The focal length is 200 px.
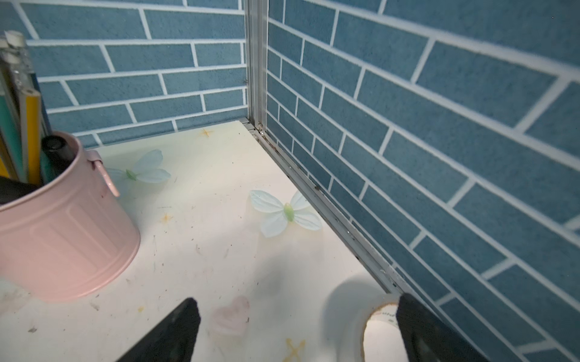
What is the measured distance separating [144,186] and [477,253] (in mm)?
414

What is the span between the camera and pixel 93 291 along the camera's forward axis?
0.193 meters

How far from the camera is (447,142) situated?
0.193m

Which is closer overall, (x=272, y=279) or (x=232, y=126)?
(x=272, y=279)

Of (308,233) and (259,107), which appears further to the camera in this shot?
(259,107)

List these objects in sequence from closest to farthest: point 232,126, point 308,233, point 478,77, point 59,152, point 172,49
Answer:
point 59,152 → point 478,77 → point 308,233 → point 172,49 → point 232,126

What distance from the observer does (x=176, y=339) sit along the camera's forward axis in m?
0.078

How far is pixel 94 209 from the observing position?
0.547 ft

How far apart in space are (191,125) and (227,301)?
1.132 ft

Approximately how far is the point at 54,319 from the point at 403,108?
383mm

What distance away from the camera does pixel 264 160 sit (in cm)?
37.4

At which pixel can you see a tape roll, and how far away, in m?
[361,319], 0.178 m

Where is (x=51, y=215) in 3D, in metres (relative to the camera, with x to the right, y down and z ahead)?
(-0.165, 0.018, 0.139)

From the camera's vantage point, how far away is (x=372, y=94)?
0.248 metres

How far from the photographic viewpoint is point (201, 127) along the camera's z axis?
0.430m

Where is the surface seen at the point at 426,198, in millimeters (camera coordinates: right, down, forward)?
(149, 11, 226)

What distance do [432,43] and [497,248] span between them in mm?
181

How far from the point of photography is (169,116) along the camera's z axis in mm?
392
